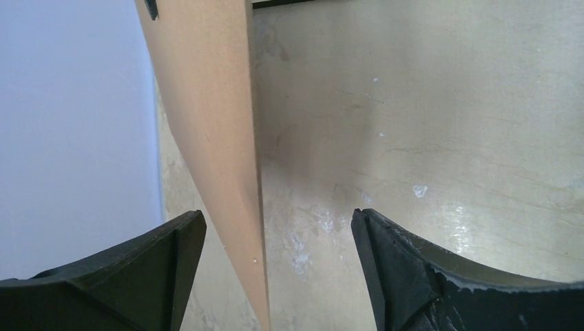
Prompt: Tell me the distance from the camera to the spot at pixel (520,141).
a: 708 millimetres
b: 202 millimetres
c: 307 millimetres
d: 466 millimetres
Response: c: 307 millimetres

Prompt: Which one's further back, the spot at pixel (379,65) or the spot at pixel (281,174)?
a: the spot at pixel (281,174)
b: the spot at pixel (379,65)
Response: a: the spot at pixel (281,174)

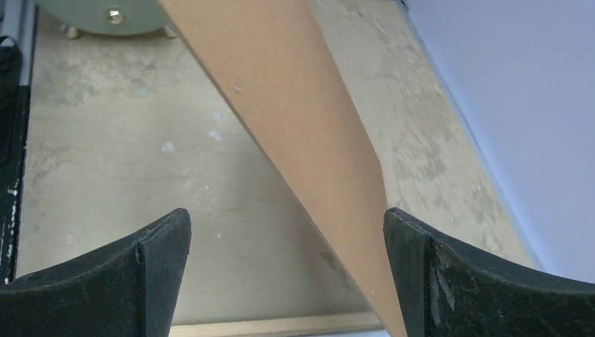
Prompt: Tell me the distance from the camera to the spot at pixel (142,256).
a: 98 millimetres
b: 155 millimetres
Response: a: 98 millimetres

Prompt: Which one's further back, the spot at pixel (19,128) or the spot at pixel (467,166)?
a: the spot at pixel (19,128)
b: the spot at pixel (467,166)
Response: b: the spot at pixel (467,166)

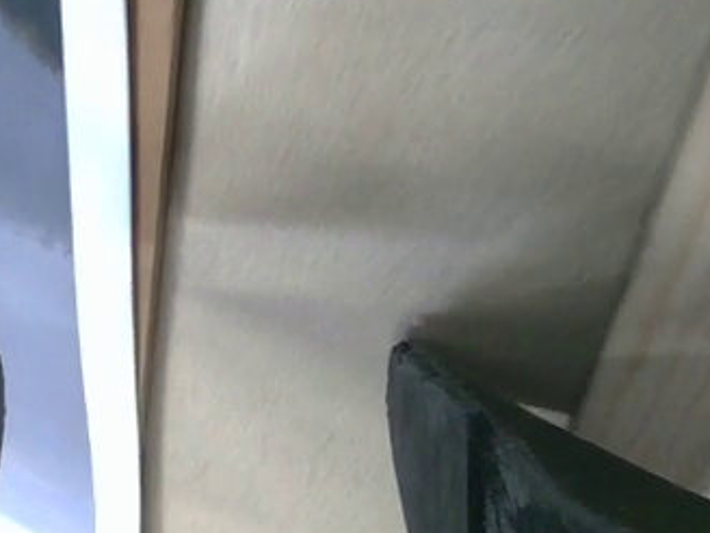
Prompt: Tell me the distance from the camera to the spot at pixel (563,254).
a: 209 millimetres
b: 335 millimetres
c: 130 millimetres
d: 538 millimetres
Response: c: 130 millimetres

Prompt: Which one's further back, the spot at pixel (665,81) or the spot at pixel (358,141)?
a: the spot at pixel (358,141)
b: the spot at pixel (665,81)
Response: a: the spot at pixel (358,141)

